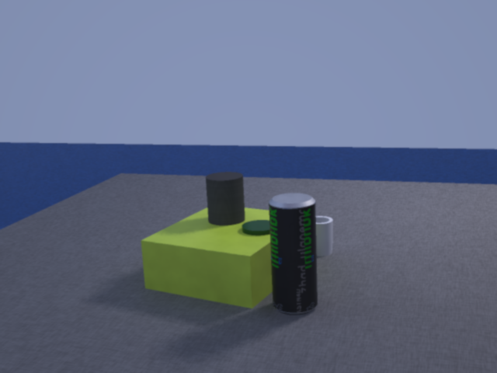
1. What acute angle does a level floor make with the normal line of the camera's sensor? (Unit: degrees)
14
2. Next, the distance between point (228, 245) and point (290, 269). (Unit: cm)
9.9
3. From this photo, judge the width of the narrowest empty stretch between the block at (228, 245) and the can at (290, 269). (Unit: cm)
1.9
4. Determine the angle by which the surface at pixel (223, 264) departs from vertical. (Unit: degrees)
0
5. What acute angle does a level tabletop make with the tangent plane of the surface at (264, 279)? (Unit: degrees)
90
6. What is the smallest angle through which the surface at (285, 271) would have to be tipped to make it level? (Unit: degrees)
90
